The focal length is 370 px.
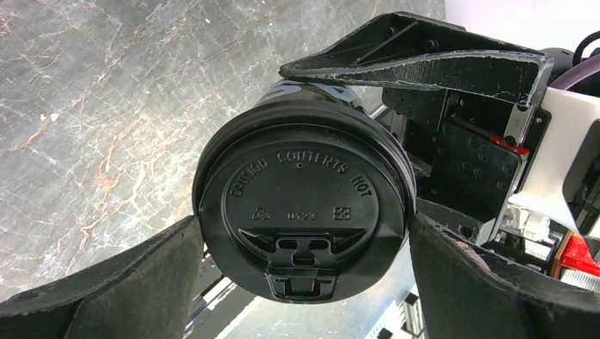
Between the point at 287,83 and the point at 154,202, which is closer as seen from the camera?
the point at 287,83

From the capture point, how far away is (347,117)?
0.13 meters

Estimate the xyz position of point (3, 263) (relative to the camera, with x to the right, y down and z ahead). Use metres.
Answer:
(-0.239, 0.076, 0.303)

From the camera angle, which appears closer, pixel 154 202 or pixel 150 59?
pixel 150 59

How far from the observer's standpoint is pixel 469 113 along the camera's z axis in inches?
8.19

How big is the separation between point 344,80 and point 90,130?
0.801 feet

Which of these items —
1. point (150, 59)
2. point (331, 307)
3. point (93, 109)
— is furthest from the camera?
point (331, 307)

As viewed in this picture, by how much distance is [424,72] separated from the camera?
0.569ft

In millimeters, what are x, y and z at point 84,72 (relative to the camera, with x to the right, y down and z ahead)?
(-176, -79, 307)

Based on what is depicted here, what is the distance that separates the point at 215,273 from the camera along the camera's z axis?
0.46 m

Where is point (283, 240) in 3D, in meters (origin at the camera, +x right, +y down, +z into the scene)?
(-0.006, 0.027, 0.144)

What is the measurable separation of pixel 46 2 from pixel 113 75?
68mm

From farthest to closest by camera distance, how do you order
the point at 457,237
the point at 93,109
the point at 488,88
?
the point at 93,109 > the point at 488,88 > the point at 457,237

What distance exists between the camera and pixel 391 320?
0.87 meters

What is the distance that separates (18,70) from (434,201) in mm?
306

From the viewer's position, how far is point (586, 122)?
16.6 cm

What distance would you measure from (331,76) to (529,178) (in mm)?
117

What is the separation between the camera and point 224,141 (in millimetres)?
130

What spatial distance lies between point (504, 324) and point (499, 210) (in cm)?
14.5

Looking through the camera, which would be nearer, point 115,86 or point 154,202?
point 115,86

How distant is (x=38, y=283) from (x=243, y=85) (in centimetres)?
26.9

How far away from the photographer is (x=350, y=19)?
0.51 meters

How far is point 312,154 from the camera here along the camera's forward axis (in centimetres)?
12.5
